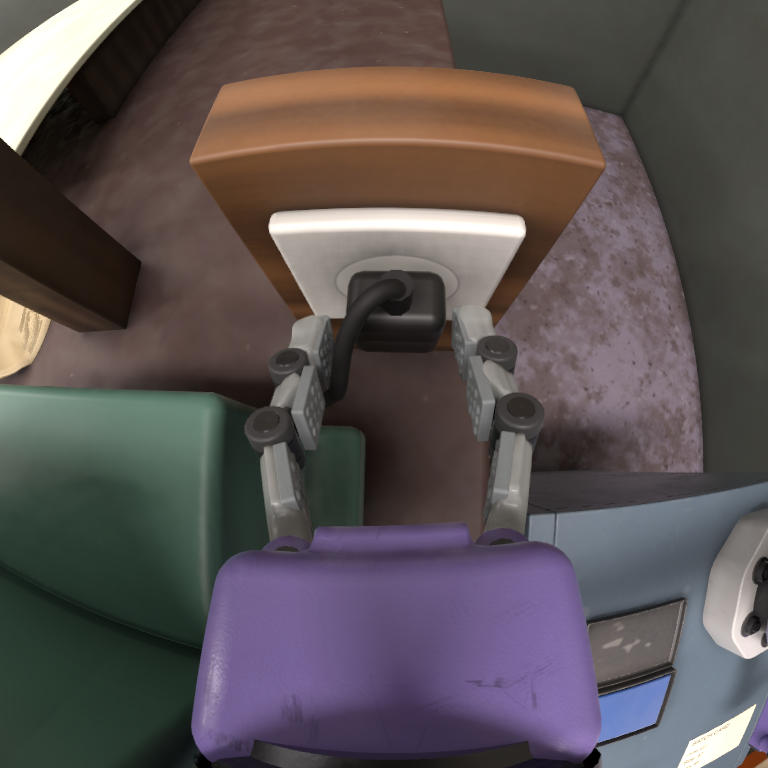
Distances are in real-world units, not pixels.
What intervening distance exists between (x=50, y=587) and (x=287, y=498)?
0.121 m

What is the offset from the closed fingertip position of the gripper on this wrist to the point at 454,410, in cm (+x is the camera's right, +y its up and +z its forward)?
(4.8, -3.1, 14.1)

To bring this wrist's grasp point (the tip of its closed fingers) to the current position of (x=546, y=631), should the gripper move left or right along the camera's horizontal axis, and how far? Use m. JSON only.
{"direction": "right", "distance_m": 0.020}

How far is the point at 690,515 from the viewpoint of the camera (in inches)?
9.67

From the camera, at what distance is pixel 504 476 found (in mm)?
80

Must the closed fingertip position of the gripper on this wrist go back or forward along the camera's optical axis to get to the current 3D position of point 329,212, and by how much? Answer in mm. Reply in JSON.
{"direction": "back", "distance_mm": 18}

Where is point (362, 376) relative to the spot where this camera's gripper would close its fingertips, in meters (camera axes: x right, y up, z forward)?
(-0.019, -0.006, 0.148)

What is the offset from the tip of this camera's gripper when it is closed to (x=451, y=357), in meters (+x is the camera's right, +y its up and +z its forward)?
(0.047, 0.008, 0.148)

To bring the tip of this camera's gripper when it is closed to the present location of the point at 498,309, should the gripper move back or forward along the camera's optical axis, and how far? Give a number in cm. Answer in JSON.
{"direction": "forward", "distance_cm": 6.4}

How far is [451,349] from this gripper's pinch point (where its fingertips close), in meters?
0.151

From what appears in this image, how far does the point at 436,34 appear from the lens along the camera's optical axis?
1.195ft

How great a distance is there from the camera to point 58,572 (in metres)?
0.094

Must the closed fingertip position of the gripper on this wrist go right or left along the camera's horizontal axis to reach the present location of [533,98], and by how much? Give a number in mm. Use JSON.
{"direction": "right", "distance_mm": 42}

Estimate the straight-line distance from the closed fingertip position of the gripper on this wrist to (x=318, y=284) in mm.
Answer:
47

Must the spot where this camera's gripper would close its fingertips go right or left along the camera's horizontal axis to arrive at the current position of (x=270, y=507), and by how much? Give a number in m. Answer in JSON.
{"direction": "left", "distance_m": 0.029}

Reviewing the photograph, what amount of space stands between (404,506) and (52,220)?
332 mm

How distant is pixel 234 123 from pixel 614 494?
1.371ft

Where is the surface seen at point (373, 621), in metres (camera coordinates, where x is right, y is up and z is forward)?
(-0.002, -0.034, 0.048)

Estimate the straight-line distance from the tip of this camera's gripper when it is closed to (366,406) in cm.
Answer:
14.7

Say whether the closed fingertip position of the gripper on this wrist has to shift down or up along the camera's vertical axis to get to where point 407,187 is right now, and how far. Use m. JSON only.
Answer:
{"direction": "up", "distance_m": 0.047}
